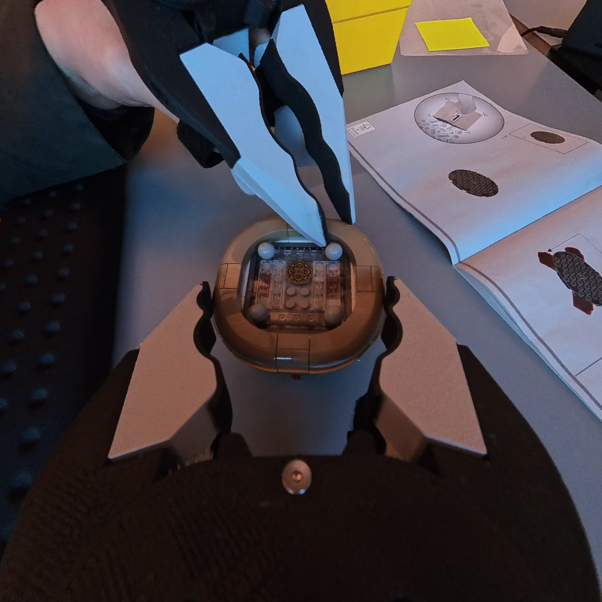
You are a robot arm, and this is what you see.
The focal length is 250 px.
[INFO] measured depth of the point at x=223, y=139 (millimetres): 109
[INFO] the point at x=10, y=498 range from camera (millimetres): 129
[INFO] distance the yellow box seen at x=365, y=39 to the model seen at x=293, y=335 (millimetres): 357
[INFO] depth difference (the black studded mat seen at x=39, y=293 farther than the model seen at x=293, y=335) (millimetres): 53
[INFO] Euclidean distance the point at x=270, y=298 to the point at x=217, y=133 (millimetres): 81
